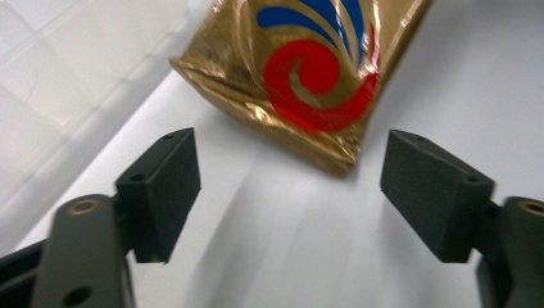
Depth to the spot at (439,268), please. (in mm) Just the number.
109
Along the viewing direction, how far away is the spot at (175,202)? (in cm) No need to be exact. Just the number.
8
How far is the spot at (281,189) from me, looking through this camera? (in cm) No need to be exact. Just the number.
13
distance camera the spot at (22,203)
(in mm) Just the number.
136
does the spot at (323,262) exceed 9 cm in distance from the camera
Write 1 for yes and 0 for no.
1
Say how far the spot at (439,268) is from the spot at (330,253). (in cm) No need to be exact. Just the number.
4
